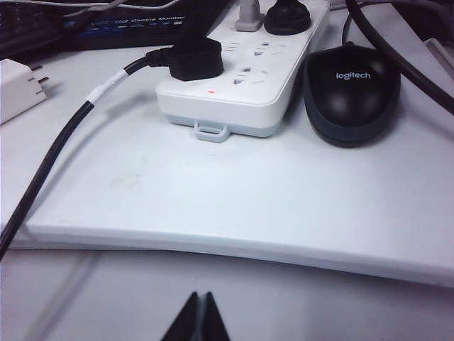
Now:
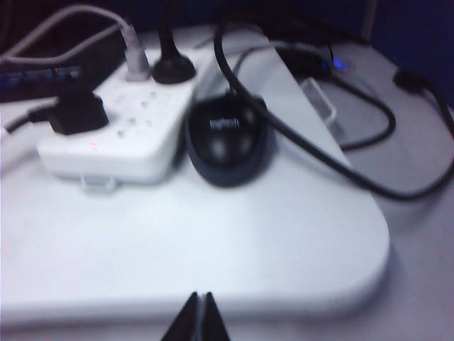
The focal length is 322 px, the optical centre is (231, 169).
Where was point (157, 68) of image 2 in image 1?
[270, 17]
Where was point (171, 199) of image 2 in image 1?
[284, 153]
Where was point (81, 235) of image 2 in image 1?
[197, 178]
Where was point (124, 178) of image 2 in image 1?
[237, 128]
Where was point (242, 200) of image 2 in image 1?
[364, 163]
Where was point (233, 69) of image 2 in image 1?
[343, 23]
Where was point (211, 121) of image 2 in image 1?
[338, 74]
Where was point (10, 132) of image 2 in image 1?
[129, 74]
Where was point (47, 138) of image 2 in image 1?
[165, 81]
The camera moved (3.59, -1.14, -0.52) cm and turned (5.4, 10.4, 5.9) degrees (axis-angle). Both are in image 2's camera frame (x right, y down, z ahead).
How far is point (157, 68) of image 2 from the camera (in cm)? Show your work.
In image 1: (270, 17)
Lens distortion: small
With the camera's turn undone = (270, 17) rotated by (-5.4, -10.4, -5.9) degrees = (197, 53)
Shift in x = 197 - 157 = 40 px
Pixels from centre = 197 - 231 = -34 px
Depth = (focal length * move right - pixels from centre * move ahead) / shift = (322 * 3.59 - (-34) * (-0.52)) / 40 = (1155.98 - 17.68) / 40 = 1138.3 / 40 = 28.5 cm
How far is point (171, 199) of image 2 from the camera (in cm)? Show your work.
In image 1: (284, 153)
Lens distortion: small
With the camera's turn undone = (284, 153) rotated by (-5.4, -10.4, -5.9) degrees = (225, 181)
Shift in x = 225 - 171 = 54 px
Pixels from centre = 225 - 231 = -6 px
Depth = (focal length * move right - pixels from centre * move ahead) / shift = (322 * 3.59 - (-6) * (-0.52)) / 54 = (1155.98 - 3.12) / 54 = 1152.86 / 54 = 21.3 cm
